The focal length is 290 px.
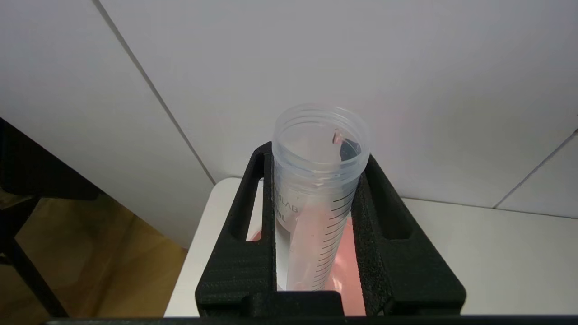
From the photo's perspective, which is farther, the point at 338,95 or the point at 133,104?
the point at 133,104

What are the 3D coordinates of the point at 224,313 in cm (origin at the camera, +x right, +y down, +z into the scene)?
(-1.4, 3.6, 6.7)

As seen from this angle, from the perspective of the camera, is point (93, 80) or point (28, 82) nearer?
point (93, 80)

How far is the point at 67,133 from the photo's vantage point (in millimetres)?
452

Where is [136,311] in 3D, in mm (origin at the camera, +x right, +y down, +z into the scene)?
(-543, 547, 1046)

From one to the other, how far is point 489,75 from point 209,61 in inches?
9.13

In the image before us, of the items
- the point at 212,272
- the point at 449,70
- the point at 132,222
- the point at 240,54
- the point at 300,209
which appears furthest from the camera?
the point at 132,222

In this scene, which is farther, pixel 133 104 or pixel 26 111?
pixel 26 111

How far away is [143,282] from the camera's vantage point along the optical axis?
1097 mm

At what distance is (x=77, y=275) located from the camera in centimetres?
113.7

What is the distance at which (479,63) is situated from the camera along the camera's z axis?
216 millimetres

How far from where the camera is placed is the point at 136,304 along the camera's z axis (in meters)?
1.057

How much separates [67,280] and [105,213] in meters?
0.286

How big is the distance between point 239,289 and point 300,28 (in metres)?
0.204

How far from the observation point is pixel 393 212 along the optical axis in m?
0.088

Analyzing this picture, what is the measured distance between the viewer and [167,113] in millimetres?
343

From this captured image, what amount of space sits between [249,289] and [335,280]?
0.295 metres

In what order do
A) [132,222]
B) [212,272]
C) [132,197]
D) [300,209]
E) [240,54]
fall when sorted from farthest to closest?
[132,222], [132,197], [240,54], [300,209], [212,272]

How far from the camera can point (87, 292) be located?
1095 mm

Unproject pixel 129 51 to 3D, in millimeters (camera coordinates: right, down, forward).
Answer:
(-148, -103, 274)

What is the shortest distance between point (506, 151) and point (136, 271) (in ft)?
4.053

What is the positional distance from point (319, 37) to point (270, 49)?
0.142ft

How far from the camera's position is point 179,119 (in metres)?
0.350
